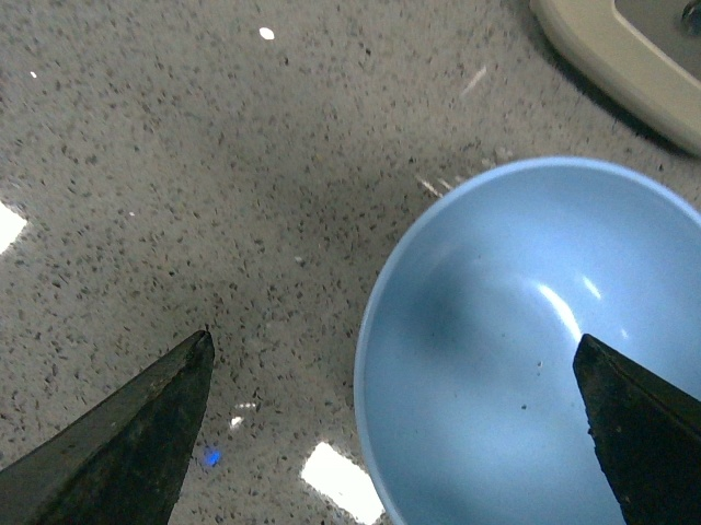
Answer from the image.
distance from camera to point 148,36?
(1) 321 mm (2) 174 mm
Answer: (2) 174 mm
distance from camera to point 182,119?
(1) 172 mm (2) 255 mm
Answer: (1) 172 mm
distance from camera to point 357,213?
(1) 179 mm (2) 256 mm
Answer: (1) 179 mm
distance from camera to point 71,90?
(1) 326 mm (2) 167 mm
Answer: (2) 167 mm
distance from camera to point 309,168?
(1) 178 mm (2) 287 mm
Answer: (1) 178 mm
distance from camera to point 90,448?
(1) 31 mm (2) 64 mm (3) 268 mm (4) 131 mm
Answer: (2) 64 mm
